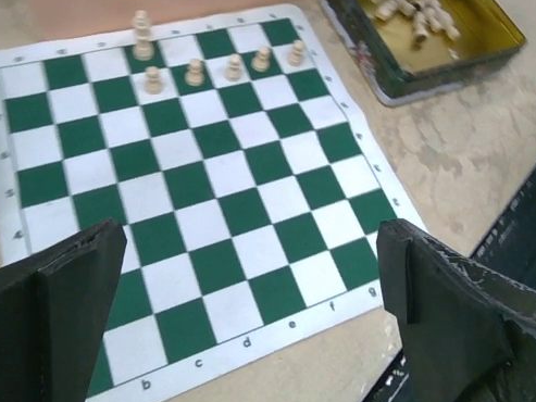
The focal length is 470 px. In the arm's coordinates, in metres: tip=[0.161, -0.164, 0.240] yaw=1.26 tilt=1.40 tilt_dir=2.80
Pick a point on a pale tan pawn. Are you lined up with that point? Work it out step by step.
Pale tan pawn: pixel (195, 67)
Spot straight below the gripper: (216, 352)
Gap right in the image ≈ -0.039 m
Gap up in the image ≈ 0.242 m
Image right, in the arm's axes = (cos(yaw), sin(yaw)) = (cos(1.26), sin(1.26)) = (0.306, 0.952)
Image up, in the arm's axes = (-sin(yaw), cos(yaw)) = (-0.952, 0.306)
Move = gap right × image right + gap up × image up = -0.039 × (0.306, 0.952) + 0.242 × (-0.952, 0.306) = (-0.242, 0.037) m
Goal = tip + move = (0.161, -0.164) + (-0.242, 0.037) = (-0.081, -0.127) m
Length of the move = √((-0.242)² + 0.037²) = 0.245 m
Lined up (within 0.02 m)? 0.245 ≥ 0.02, so no
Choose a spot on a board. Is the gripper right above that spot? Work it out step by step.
Board: pixel (237, 171)
Spot straight below the gripper: (216, 352)
Gap right in the image ≈ 0.008 m
Gap up in the image ≈ 0.150 m
Image right, in the arm's axes = (cos(yaw), sin(yaw)) = (cos(1.26), sin(1.26)) = (0.306, 0.952)
Image up, in the arm's axes = (-sin(yaw), cos(yaw)) = (-0.952, 0.306)
Move = gap right × image right + gap up × image up = 0.008 × (0.306, 0.952) + 0.150 × (-0.952, 0.306) = (-0.140, 0.054) m
Goal = tip + move = (0.161, -0.164) + (-0.140, 0.054) = (0.021, -0.110) m
Length of the move = √((-0.140)² + 0.054²) = 0.150 m
Lined up (within 0.02 m)? 0.150 ≥ 0.02, so no
